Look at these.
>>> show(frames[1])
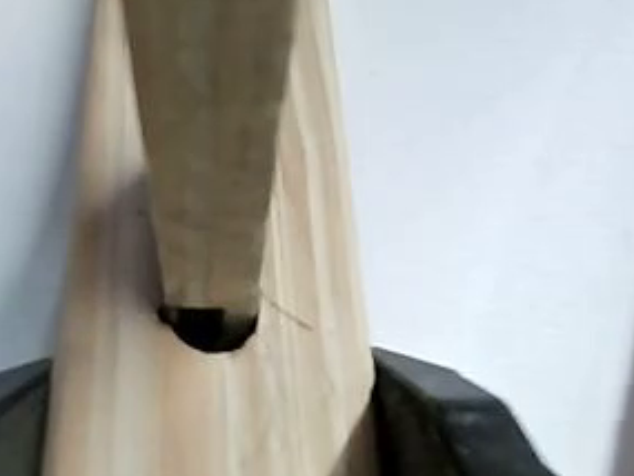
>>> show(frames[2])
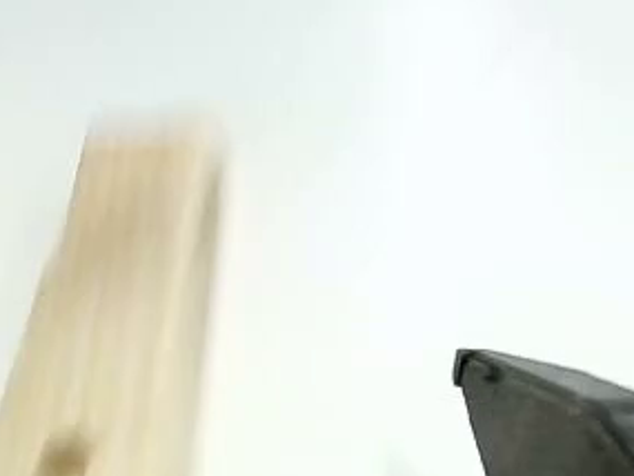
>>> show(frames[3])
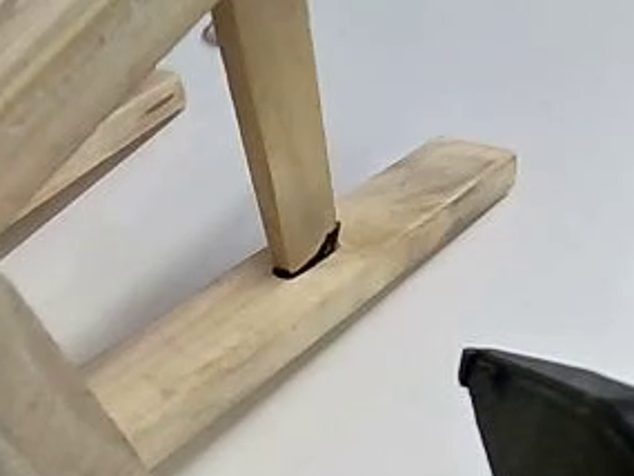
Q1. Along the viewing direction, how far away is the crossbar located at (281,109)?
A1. I'd estimate 190mm.

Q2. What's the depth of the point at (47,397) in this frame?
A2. Its depth is about 113mm.

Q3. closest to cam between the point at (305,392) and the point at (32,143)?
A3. The point at (32,143) is in front.

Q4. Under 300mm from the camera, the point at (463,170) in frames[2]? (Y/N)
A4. Y

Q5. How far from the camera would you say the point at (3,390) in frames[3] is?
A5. The depth is 105mm.

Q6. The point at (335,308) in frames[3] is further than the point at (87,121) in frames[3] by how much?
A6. 87mm.

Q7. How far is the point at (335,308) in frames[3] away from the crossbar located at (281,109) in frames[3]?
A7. Close to 65mm.

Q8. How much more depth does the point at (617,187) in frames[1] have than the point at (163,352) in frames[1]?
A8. Roughly 55mm farther from the camera.

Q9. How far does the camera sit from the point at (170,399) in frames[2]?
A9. Approximately 141mm.

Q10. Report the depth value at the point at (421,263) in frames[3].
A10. Close to 252mm.

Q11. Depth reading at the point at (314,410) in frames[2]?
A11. 148mm from the camera.

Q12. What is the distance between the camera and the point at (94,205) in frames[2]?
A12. The depth is 178mm.

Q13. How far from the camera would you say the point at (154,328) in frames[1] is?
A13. Depth: 86mm.

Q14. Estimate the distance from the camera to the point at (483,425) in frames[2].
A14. 96mm, roughly.

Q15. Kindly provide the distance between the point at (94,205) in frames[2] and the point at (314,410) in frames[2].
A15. Somewhere around 82mm.

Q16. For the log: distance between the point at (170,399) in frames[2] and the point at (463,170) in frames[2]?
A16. About 98mm, straight-line.

